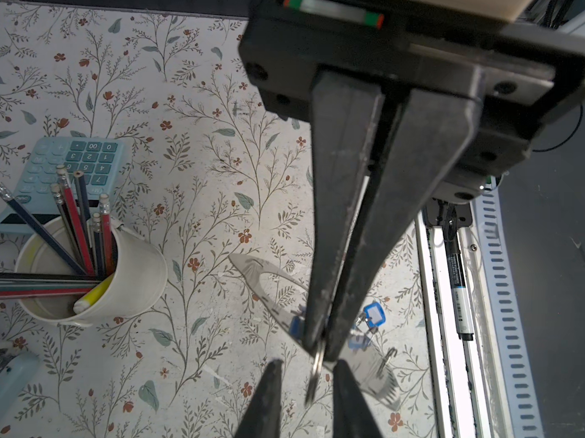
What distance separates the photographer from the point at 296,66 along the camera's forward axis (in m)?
0.085

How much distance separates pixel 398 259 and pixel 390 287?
0.130ft

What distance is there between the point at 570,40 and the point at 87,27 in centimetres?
64.8

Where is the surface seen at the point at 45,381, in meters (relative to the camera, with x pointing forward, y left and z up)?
(0.350, 0.290, -0.179)

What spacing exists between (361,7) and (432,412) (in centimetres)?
41.9

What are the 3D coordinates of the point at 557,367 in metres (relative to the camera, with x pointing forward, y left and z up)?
(0.363, -0.355, -0.186)

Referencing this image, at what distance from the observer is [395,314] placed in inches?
14.88

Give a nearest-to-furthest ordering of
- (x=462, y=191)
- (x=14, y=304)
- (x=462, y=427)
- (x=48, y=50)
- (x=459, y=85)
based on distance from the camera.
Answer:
(x=459, y=85) < (x=462, y=191) < (x=462, y=427) < (x=14, y=304) < (x=48, y=50)

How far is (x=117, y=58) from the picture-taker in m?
0.477

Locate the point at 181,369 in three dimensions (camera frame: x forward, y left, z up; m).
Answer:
(0.356, 0.135, -0.173)

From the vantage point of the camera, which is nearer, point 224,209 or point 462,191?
point 462,191

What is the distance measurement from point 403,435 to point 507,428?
134mm

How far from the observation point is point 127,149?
0.434 meters

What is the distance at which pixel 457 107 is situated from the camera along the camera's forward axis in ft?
0.237

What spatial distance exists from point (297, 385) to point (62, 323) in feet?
0.836

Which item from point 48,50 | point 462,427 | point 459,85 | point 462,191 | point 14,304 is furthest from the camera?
point 48,50

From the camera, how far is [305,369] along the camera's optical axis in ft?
1.177

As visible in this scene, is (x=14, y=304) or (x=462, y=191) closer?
(x=462, y=191)

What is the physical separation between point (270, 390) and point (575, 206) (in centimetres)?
57.5

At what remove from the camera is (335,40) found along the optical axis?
7.9 cm

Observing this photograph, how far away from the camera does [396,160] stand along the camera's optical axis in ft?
0.253

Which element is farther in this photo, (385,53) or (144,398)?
(144,398)

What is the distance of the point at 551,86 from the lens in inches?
3.01
